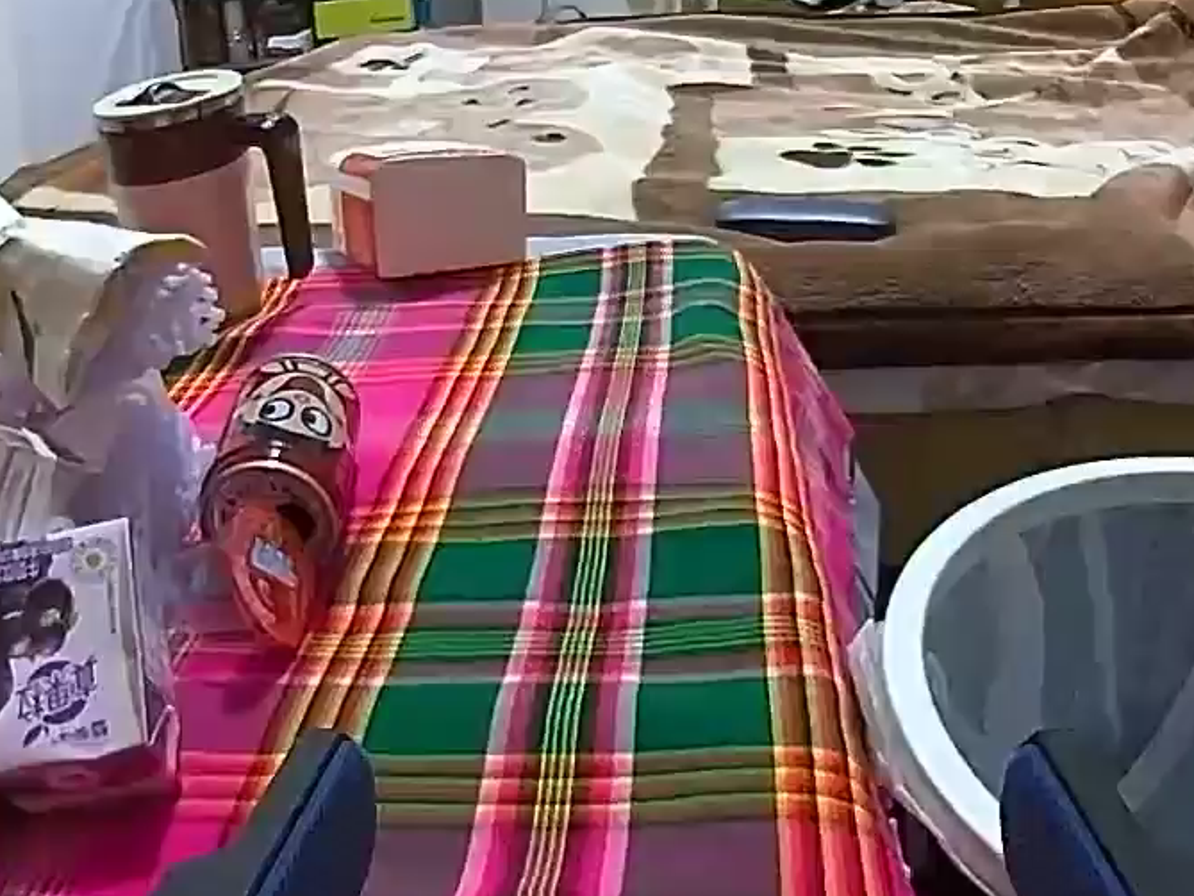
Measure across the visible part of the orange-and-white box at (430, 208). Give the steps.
True span ~ 7.3 cm
Edges: (430, 143), (430, 273)
Span in pixels = 273 - 143 = 130 px
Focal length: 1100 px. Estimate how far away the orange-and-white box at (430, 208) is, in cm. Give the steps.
Depth = focal length * true span / span in pixels = 1100 * 7.3 / 130 = 61.8 cm
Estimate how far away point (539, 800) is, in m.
0.268
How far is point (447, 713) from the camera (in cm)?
29.8
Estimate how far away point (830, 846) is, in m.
0.250
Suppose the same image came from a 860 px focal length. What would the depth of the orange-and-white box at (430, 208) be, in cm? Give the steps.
Depth = focal length * true span / span in pixels = 860 * 7.3 / 130 = 48.3 cm
